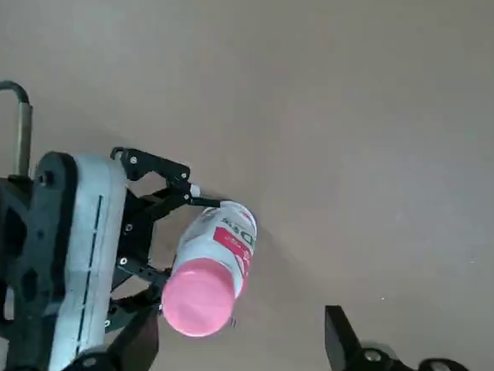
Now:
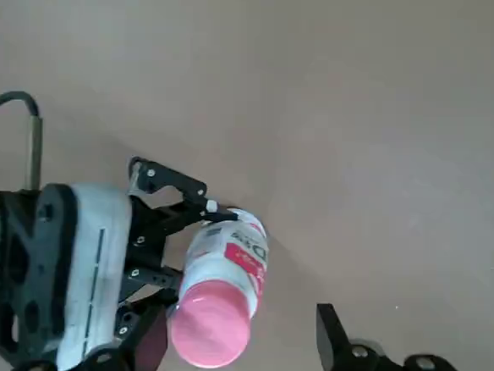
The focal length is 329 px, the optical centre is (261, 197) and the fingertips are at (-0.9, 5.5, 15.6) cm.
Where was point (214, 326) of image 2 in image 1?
[202, 297]
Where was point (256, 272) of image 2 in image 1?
[243, 254]
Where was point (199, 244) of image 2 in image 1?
[190, 232]
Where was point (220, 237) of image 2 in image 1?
[210, 223]
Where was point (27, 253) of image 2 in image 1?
[24, 224]
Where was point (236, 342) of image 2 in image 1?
[221, 313]
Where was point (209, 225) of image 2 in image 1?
[201, 217]
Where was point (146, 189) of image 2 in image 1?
[130, 176]
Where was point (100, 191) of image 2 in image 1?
[98, 159]
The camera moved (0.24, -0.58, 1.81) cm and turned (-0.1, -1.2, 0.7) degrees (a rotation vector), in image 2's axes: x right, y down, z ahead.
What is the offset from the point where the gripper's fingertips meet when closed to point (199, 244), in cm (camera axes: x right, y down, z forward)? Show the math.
Same point in image 1: (190, 232)
Lens distortion: small
Without the rotation = (190, 232) rotated by (0.1, 1.2, -0.7) degrees = (198, 232)
Shift in y = 232 - 244 = -12 px
Pixels from centre = 232 - 197 = 35 px
Depth = (focal length * move down - pixels from centre * move ahead) / shift = (329 * (-0.58) - 35 * 1.81) / (-12) = (-190.82 - 63.35) / (-12) = -254.17 / (-12) = 21.2 cm
Right of the camera = (x - centre x) * depth / focal length = (199 - 261) * 21.2 / 329 = -4.0 cm
Down from the camera = (y - centre y) * depth / focal length = (244 - 197) * 21.2 / 329 = 3.0 cm
From the fingertips = (right, down, depth) - fingertips = (-4.0, 3.0, 21.2) - (-0.9, 5.5, 15.6) = (-3.1, -2.5, 5.6) cm
Between the fingers? no
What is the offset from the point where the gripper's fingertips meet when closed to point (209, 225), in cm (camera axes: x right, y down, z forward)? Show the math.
Same point in image 1: (201, 217)
Lens distortion: small
Without the rotation = (201, 217) rotated by (0.1, 1.2, -0.7) degrees = (208, 217)
Shift in y = 217 - 225 = -8 px, too small to triangulate
Depth by eye ~ 25.8 cm
Right of the camera = (x - centre x) * depth / focal length = (209 - 261) * 25.8 / 329 = -4.1 cm
Down from the camera = (y - centre y) * depth / focal length = (225 - 197) * 25.8 / 329 = 2.2 cm
From the fingertips = (right, down, depth) - fingertips = (-4.1, 2.2, 25.8) - (-0.9, 5.5, 15.6) = (-3.2, -3.3, 10.2) cm
Between the fingers? no
